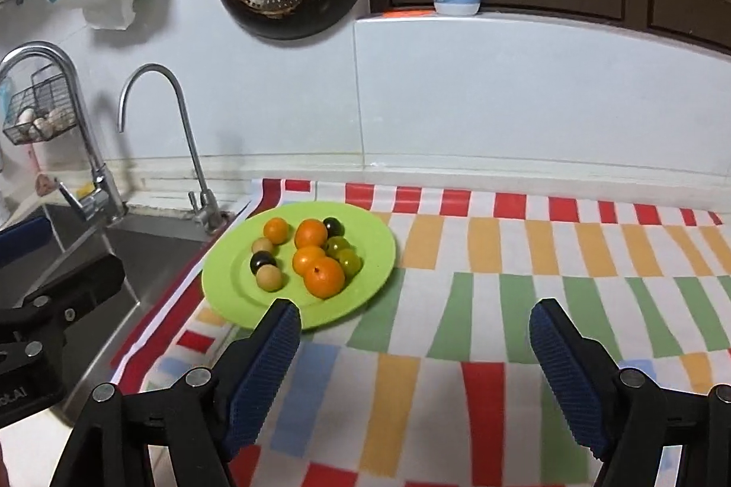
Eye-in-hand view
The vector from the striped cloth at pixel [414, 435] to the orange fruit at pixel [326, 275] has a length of 6.5 inches.
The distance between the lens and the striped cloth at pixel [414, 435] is 8.8 inches.
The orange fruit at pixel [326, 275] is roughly 1.5 inches across.
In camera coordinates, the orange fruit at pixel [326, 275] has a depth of 12.9 inches.
